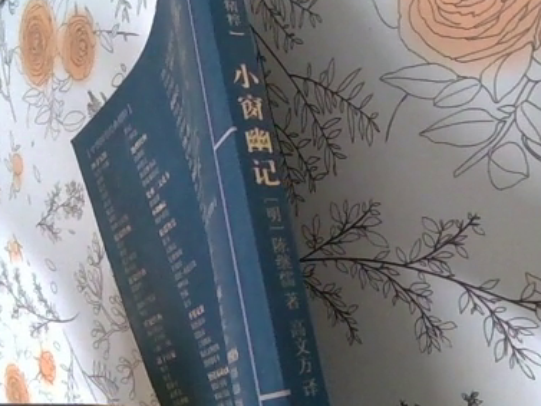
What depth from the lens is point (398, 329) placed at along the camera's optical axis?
13.6cm

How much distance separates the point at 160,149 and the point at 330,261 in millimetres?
69

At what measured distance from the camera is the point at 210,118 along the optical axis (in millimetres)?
110

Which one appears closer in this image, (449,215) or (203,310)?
(449,215)

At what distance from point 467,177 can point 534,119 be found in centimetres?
1.8

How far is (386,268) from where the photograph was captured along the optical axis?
137 millimetres

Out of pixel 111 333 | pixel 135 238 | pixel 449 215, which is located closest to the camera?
pixel 449 215

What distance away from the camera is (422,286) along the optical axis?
0.131 metres

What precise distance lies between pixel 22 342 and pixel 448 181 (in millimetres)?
276

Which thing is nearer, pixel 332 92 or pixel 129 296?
pixel 332 92

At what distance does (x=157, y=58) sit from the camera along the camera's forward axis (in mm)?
177

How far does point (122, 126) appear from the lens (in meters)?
0.200

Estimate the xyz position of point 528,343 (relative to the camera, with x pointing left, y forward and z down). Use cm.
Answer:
(-5.4, 11.3, 2.9)

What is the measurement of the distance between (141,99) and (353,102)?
3.10 inches

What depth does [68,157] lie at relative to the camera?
0.256 m

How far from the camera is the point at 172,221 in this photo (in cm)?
18.4

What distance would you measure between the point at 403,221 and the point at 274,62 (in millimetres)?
60

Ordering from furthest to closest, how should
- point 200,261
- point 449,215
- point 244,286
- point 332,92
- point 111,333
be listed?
point 111,333 > point 200,261 > point 332,92 > point 449,215 > point 244,286

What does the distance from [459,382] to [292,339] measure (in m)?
0.050

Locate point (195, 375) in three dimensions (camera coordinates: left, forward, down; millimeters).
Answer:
(25, 182, 57)

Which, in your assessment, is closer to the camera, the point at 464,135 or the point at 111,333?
the point at 464,135

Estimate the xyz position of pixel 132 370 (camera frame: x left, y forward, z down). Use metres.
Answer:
(0.057, 0.229, 0.070)

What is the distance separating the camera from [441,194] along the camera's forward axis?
4.95 inches
